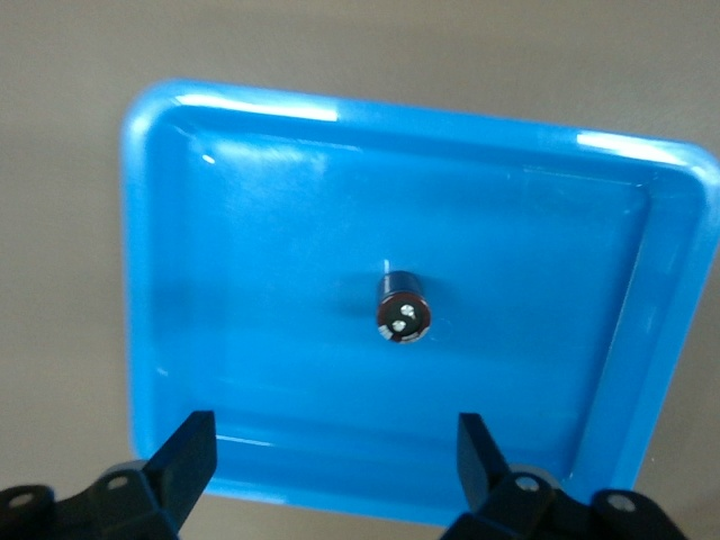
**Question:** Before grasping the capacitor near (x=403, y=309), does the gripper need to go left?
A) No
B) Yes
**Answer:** A) No

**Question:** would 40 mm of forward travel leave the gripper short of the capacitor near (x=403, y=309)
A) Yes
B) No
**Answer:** A) Yes

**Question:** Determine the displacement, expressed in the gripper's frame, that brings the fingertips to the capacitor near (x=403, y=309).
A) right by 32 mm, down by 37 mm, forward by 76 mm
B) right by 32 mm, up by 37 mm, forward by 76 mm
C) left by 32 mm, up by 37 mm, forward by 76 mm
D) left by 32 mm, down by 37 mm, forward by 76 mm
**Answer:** B) right by 32 mm, up by 37 mm, forward by 76 mm

